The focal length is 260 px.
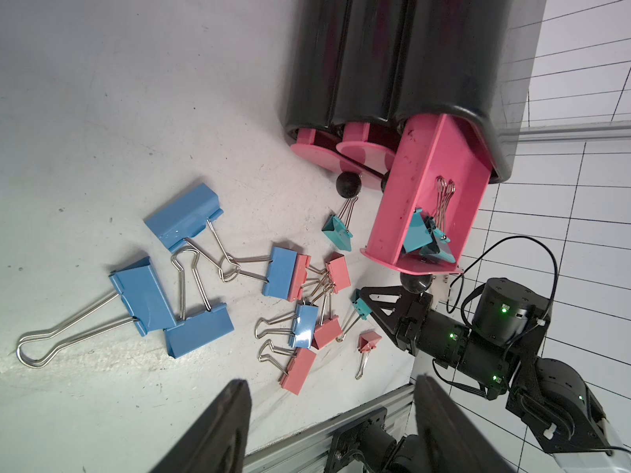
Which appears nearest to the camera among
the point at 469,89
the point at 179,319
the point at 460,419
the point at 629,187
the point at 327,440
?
the point at 460,419

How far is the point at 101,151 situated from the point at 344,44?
203 millimetres

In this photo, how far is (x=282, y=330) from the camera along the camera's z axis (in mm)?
325

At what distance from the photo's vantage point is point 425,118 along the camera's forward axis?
180 mm

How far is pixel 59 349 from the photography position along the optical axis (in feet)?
0.567

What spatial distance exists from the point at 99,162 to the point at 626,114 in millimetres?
956

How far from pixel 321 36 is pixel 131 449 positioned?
0.366 m

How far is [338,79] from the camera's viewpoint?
0.231 meters

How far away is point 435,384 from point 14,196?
225 millimetres

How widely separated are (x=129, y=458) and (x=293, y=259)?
0.206 m

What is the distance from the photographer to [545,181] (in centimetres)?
68.9

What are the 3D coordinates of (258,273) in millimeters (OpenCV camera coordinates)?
(-59, 37, 284)

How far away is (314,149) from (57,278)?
0.206 meters

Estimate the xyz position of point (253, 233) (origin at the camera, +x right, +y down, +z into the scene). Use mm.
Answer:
(-62, -3, 271)

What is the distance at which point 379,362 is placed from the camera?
1.826 feet

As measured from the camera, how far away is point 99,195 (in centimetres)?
17.7

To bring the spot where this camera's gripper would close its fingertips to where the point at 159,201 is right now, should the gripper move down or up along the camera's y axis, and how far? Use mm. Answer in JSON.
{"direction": "up", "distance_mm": 75}

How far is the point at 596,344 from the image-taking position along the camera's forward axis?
56.5 cm

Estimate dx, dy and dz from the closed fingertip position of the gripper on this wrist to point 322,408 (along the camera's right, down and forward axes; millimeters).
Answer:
(10, 209, 330)

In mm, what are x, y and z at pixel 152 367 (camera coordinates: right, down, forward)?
(-132, 100, 220)

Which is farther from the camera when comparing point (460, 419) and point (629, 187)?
point (629, 187)

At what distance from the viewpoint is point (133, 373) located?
0.209m

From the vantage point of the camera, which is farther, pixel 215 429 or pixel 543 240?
pixel 543 240

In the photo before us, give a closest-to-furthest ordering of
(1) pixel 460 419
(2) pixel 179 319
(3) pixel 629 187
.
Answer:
1. (1) pixel 460 419
2. (2) pixel 179 319
3. (3) pixel 629 187

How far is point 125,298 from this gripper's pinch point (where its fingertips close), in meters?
0.169

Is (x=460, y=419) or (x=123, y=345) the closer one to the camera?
(x=460, y=419)

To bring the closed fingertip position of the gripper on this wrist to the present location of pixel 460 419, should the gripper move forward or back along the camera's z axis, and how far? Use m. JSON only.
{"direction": "back", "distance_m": 0.025}
